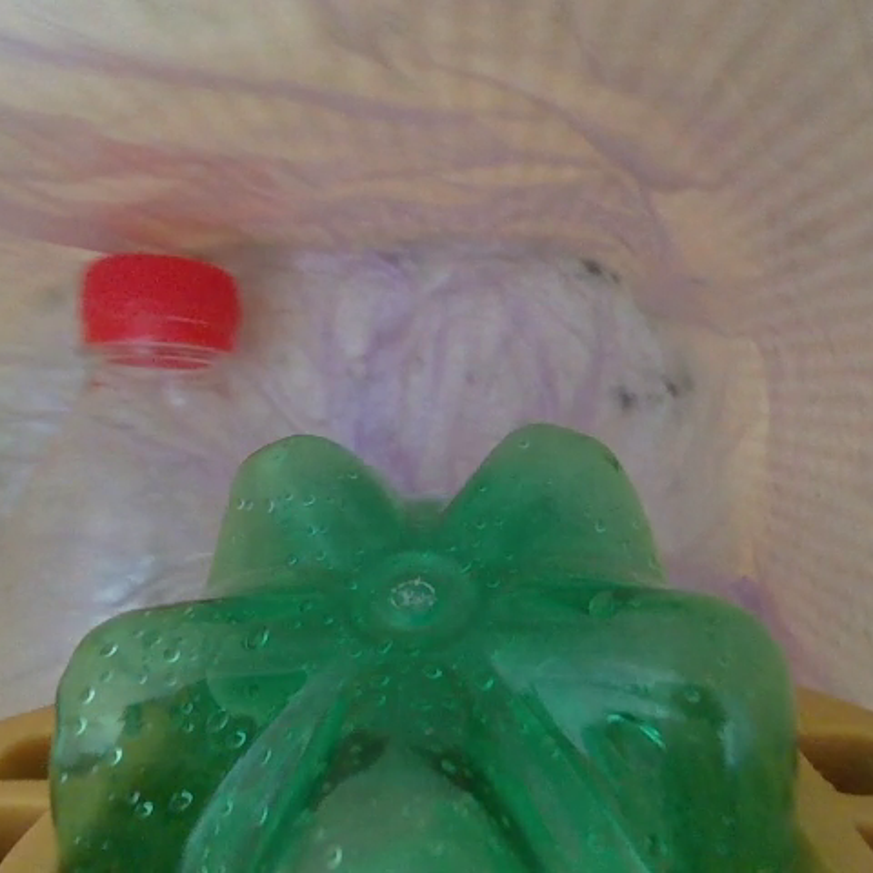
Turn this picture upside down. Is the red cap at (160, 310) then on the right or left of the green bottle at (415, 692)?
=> right
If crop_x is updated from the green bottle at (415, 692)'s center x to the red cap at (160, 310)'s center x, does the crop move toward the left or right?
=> left
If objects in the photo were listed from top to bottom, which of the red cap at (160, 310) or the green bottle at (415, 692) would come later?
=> the green bottle
